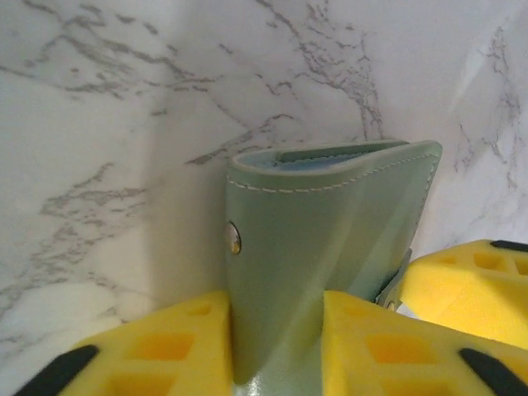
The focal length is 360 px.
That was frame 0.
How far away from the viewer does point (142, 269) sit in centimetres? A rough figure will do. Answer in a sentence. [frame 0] Looking through the camera, point (142, 269) is about 8 cm away.
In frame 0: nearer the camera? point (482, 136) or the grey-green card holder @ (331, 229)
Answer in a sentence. Out of point (482, 136) and the grey-green card holder @ (331, 229), closest to the camera is the grey-green card holder @ (331, 229).
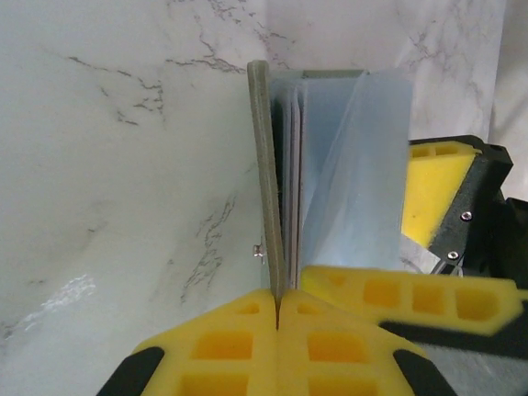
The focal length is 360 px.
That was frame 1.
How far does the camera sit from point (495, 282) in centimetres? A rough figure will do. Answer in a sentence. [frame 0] Point (495, 282) sits 12 cm from the camera.
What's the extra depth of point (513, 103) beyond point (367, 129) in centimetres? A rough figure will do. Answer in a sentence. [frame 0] Taking point (367, 129) as the reference, point (513, 103) is farther away by 6 cm.
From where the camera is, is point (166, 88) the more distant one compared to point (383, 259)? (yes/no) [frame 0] No
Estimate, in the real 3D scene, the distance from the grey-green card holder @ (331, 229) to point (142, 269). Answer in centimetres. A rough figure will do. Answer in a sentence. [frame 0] The distance from the grey-green card holder @ (331, 229) to point (142, 269) is 4 cm.
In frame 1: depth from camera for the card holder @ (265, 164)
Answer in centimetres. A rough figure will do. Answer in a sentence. Looking through the camera, the card holder @ (265, 164) is about 9 cm away.
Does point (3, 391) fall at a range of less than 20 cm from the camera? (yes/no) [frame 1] Yes
